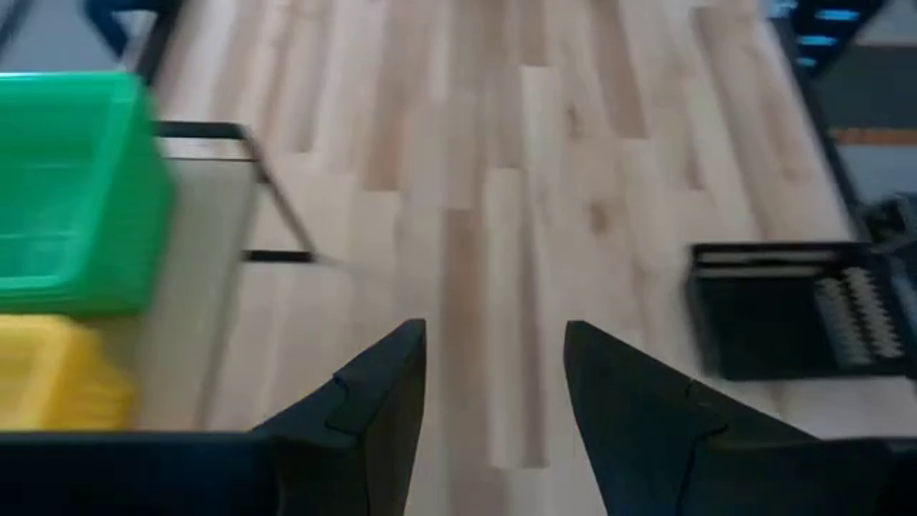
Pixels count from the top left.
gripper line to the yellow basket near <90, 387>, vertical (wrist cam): 0.062 metres down
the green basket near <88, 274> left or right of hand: left
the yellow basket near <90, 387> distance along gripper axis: 0.069 metres
